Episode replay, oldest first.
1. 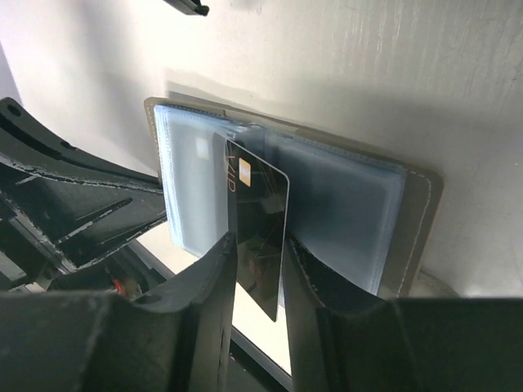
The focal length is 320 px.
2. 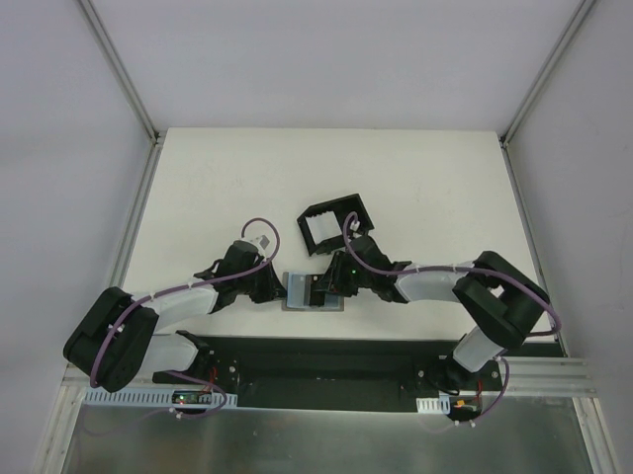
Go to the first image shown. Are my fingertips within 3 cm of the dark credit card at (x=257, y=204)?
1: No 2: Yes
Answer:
2
